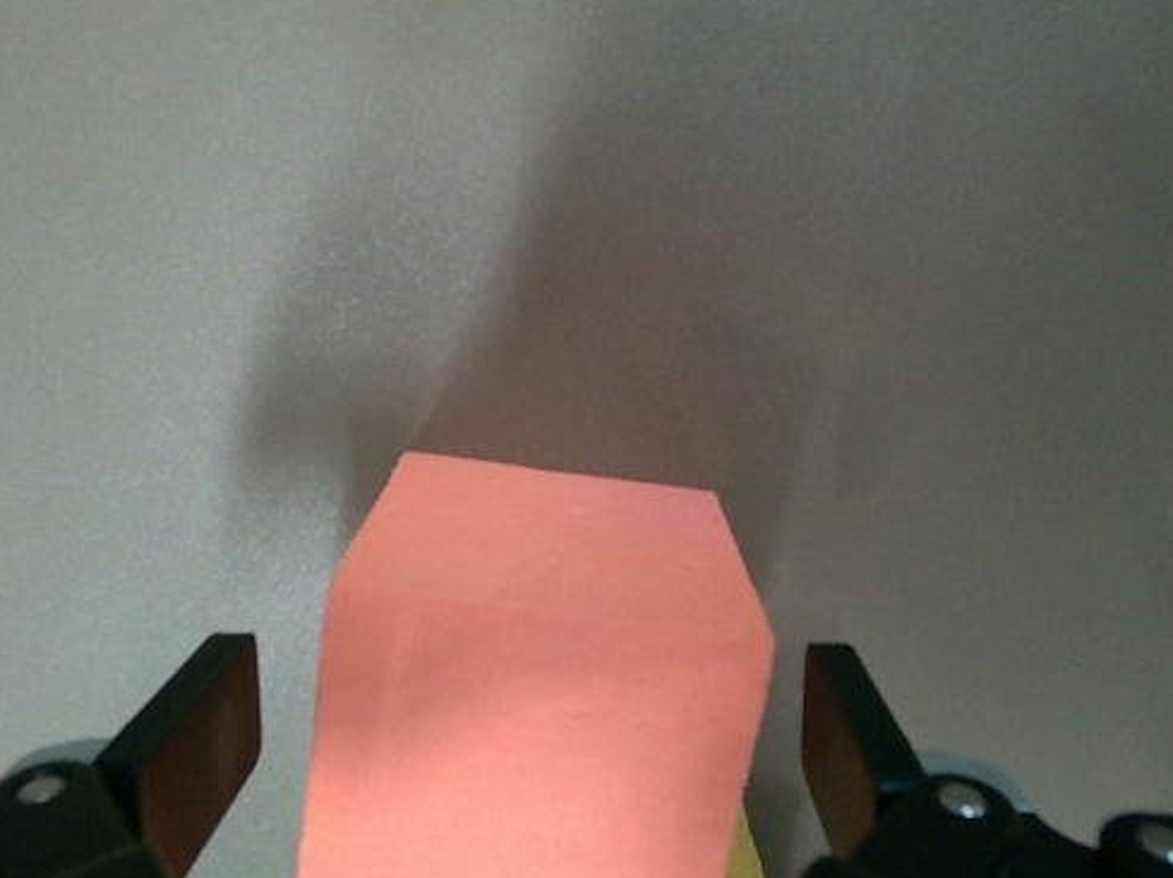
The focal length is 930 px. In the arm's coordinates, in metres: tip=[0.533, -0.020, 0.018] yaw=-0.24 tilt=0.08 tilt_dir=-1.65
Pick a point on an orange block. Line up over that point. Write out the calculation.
Orange block: pixel (548, 646)
Going straight down, the gripper lands at: (531, 690)
Error right in the image ≈ 0.004 m
Error up in the image ≈ 0.025 m
Image right, in the arm's axes = (cos(yaw), sin(yaw)) = (cos(-0.24), sin(-0.24)) = (0.971, -0.238)
Image up, in the arm's axes = (-sin(yaw), cos(yaw)) = (0.238, 0.971)
Move = error right × image right + error up × image up = 0.004 × (0.971, -0.238) + 0.025 × (0.238, 0.971) = (0.010, 0.023) m
Target = tip + move = (0.533, -0.020) + (0.010, 0.023) = (0.543, 0.003) m
Distance to move = √(0.010² + 0.023²) = 0.025 m
Lined up before the move (within 0.02 m)? 0.025 ≥ 0.02, so no
